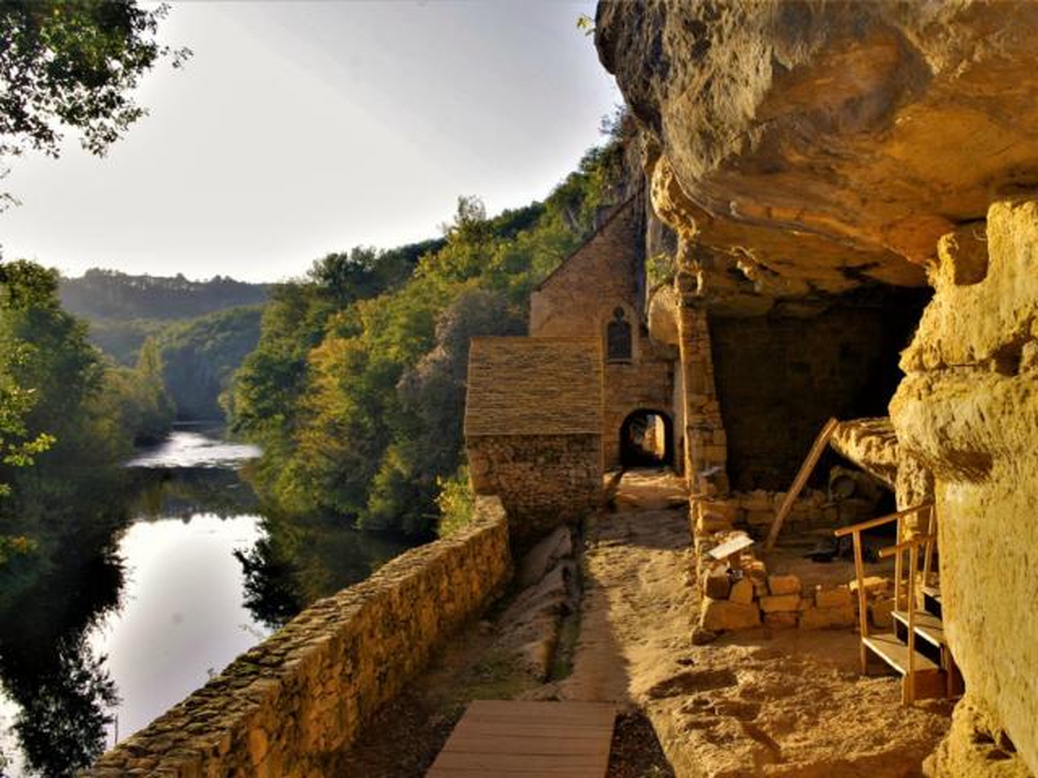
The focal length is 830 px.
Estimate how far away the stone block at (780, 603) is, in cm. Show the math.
Edge pixels: (760, 604), (801, 602)
True size ≈ 37.3 cm
Size in the image = √((801 - 760)² + (604 - 602)²) = 41 px
Depth = focal length × true size / size in the image = 830 × 37.3 / 41 = 755.1 cm
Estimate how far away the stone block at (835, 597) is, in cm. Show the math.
Edge pixels: (814, 599), (851, 596)
True size ≈ 33.7 cm
Size in the image = √((851 - 814)² + (599 - 596)²) = 37 px
Depth = focal length × true size / size in the image = 830 × 33.7 / 37 = 756.0 cm
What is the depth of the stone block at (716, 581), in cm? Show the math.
Edge pixels: (719, 566), (719, 599)
True size ≈ 31.2 cm
Size in the image = 599 - 566 = 33 px
Depth = focal length × true size / size in the image = 830 × 31.2 / 33 = 784.7 cm
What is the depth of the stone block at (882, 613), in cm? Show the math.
Edge pixels: (881, 598), (881, 628)
True size ≈ 26.3 cm
Size in the image = 628 - 598 = 30 px
Depth = focal length × true size / size in the image = 830 × 26.3 / 30 = 727.6 cm
